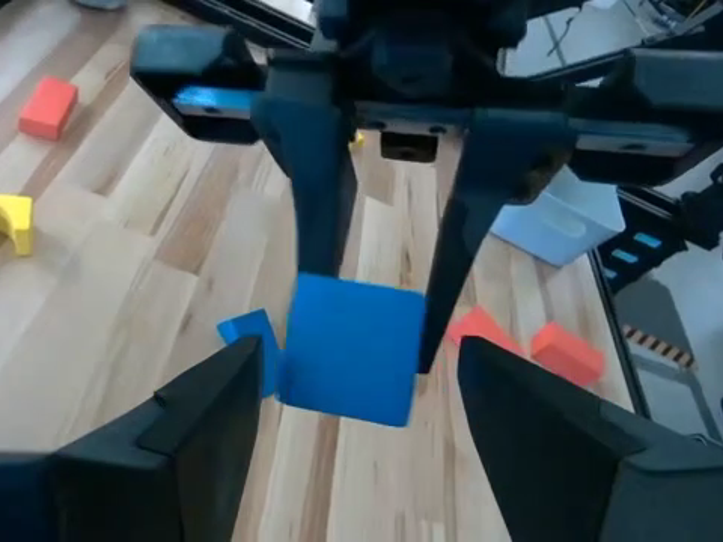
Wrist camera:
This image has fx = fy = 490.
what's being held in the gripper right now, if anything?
A blue block

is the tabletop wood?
Yes, light wood planks

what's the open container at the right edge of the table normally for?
Holding or storing small items

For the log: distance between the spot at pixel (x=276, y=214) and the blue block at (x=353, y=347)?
362 millimeters.

